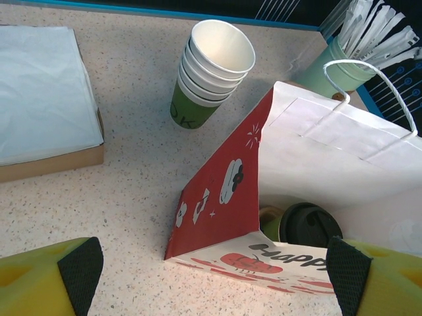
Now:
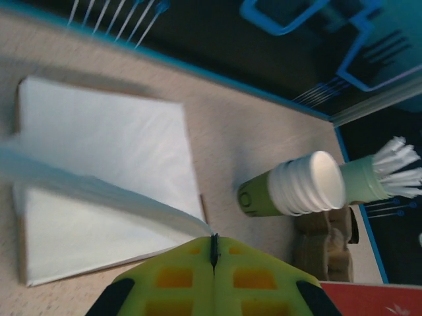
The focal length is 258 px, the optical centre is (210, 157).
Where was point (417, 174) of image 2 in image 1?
[405, 36]
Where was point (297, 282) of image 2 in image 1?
on the gripper
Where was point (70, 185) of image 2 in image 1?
out of view
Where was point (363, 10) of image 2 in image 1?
out of view
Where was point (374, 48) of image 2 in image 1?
out of view
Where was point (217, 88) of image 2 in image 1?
[145, 19]
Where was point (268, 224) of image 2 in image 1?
[223, 137]
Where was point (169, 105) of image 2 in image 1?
[56, 29]
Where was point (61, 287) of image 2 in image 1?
out of view
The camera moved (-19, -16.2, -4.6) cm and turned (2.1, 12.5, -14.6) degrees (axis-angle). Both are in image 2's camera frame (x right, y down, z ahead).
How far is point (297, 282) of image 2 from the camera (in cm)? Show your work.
Match in image 1: it moves with the camera, so can't triangulate
Estimated depth ≈ 6.0 cm
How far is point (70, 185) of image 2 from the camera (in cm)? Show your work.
Match in image 1: out of view, so can't triangulate
Estimated depth ≈ 26.0 cm
